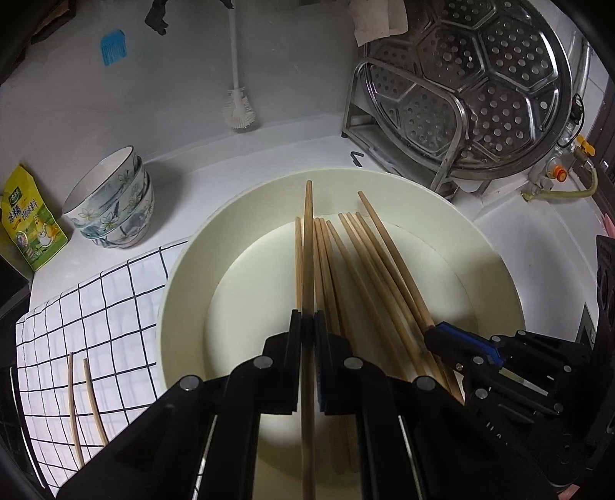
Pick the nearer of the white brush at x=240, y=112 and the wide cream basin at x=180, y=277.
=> the wide cream basin
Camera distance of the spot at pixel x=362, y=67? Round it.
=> 0.27 meters
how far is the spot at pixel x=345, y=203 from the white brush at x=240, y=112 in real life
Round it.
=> 0.20 meters
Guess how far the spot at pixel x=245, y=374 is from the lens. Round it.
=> 0.07 meters
